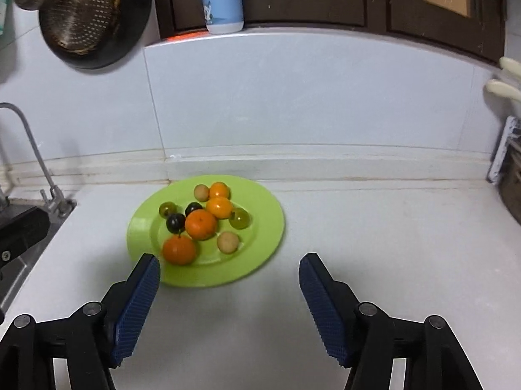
Q: From the viewpoint of someone facing the lens, which side is the chrome faucet near (58, 204) on when compared to the orange near (201, 223), right or left?
(a) left
(b) right
A: b
Q: When the wrist drifts left in the image from above the orange near (201, 223), is it going toward or away from the chrome faucet near (58, 204)?
(a) away from
(b) toward
A: b
Q: If a slot were just wide enough for the green plate near (212, 269) to pass through, could the orange near (201, 223) pass through it too?
(a) yes
(b) no
A: a
Q: Which would take fewer copies to span the length of a table: the green plate near (212, 269) or the orange near (201, 223)?
(a) the orange
(b) the green plate
A: b
